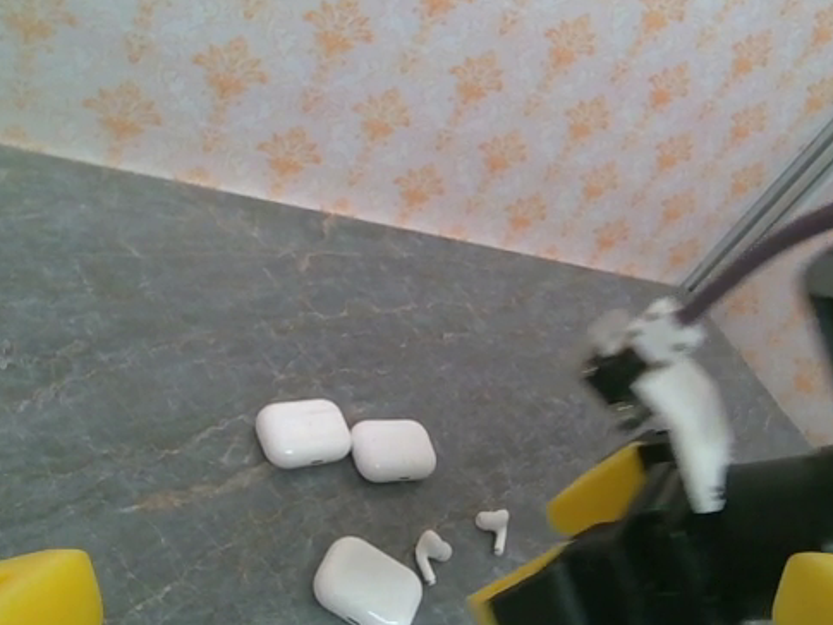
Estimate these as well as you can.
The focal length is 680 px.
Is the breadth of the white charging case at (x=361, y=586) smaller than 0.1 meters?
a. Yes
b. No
a
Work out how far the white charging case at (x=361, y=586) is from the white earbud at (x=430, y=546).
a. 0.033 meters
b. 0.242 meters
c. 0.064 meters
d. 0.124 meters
c
